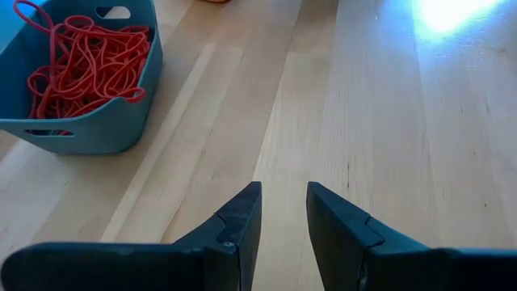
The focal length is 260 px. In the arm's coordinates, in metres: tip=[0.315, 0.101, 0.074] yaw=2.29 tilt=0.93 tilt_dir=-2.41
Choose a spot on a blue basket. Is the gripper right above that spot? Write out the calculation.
Blue basket: pixel (107, 129)
Going straight down, the gripper lands at: (279, 244)
Gap right in the picture ~ -0.124 m
Gap up in the picture ~ 0.073 m
Picture right, in the arm's axes = (cos(yaw), sin(yaw)) = (cos(2.29), sin(2.29)) = (-0.659, 0.752)
Picture up, in the arm's axes = (-sin(yaw), cos(yaw)) = (-0.752, -0.659)
Move = gap right * picture right + gap up * picture up = -0.124 * (-0.659, 0.752) + 0.073 * (-0.752, -0.659) = (0.027, -0.141) m
Goal = tip + move = (0.315, 0.101) + (0.027, -0.141) = (0.342, -0.040) m
Length of the move = sqrt(0.027**2 + (-0.141)**2) = 0.144 m
Lined up (within 0.02 m)? 0.144 >= 0.02, so no
